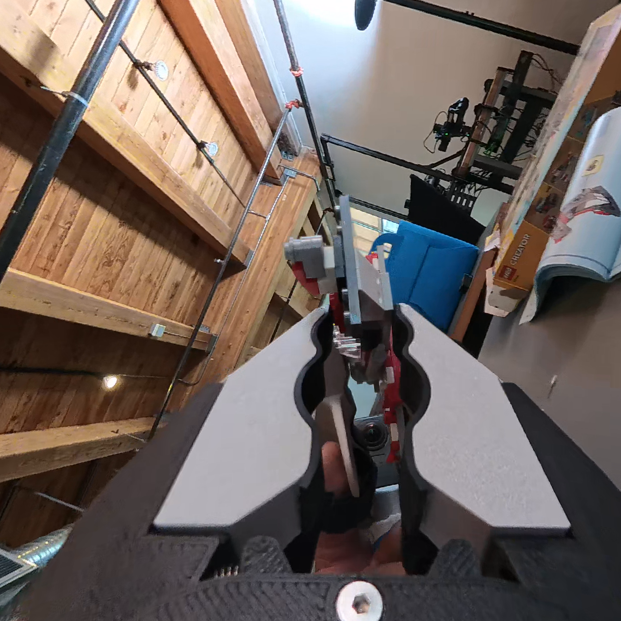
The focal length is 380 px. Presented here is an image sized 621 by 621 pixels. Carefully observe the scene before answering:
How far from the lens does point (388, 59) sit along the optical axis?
3390mm

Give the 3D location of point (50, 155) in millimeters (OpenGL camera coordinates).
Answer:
(-1290, 772, -2284)

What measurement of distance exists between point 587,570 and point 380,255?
5.13 inches

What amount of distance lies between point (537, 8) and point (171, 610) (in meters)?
3.503

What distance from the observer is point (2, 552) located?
2.446 m

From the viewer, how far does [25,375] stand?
3.271 m

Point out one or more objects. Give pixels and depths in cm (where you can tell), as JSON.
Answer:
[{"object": "model", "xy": [358, 282], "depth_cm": 12.6}, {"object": "lego box", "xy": [597, 109]}, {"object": "blue bin", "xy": [429, 272], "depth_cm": 117.8}]

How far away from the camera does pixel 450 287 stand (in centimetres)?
115.9

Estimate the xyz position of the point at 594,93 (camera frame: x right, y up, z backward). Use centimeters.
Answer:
(25.6, 19.0, -32.4)

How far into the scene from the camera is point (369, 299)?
132 mm

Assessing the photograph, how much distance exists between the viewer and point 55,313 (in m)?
2.933

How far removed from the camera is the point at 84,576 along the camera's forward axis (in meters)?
0.058

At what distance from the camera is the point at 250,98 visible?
13.725 feet
